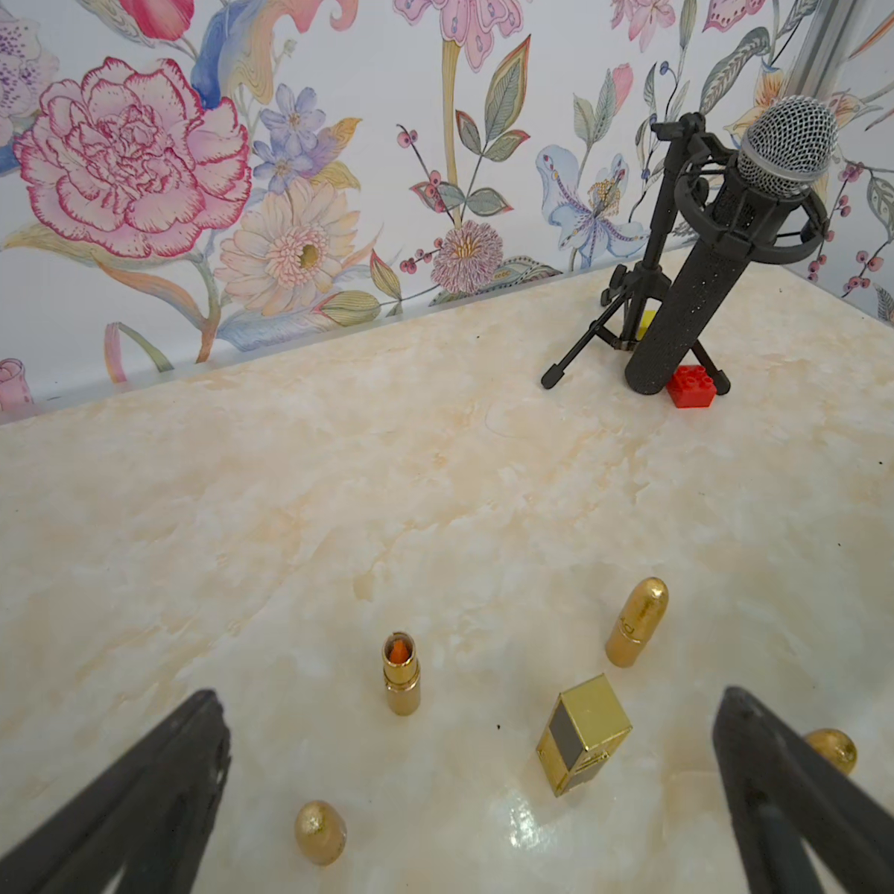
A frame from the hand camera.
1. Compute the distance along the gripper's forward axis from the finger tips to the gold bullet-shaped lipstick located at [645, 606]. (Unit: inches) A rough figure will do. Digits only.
5
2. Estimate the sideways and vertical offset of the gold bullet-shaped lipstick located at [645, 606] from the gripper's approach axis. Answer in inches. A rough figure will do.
right by 4, down by 4
